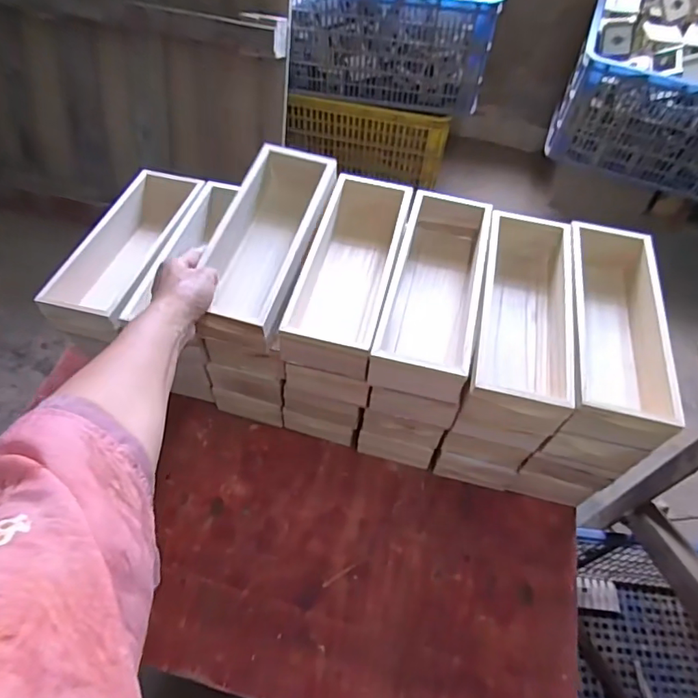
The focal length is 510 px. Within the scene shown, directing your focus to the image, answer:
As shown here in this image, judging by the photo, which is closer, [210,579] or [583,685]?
[210,579]

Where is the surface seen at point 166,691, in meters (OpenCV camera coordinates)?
(-0.311, 0.584, 0.866)

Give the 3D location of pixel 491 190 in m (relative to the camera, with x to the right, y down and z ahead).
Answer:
(0.522, -0.582, 1.867)

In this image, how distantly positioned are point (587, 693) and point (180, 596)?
81.7 cm

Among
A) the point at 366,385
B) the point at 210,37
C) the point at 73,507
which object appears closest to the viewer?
the point at 73,507

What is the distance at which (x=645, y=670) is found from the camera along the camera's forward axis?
3.195ft

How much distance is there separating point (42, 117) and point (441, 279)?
147.4cm

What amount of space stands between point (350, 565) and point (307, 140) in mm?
1405

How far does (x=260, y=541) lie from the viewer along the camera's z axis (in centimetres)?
65.3

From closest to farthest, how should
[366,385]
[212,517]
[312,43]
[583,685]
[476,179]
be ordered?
[366,385] → [212,517] → [583,685] → [312,43] → [476,179]

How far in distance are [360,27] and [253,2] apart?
0.28m

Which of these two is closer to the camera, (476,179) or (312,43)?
(312,43)

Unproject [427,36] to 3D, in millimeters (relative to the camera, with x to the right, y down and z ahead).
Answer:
(205, -818, 1330)

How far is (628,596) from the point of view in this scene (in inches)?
41.52

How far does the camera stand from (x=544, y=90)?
1.76 meters

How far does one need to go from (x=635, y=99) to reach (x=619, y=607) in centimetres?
123.5

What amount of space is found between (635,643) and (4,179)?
207.1 centimetres

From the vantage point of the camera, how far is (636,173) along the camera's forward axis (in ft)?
4.91

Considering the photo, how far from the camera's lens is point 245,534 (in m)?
0.66

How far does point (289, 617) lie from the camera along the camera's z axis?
0.60 m

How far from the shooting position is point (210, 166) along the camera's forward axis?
1.48 m

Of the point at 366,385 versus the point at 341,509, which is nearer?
the point at 366,385

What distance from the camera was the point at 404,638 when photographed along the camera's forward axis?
59.7 cm
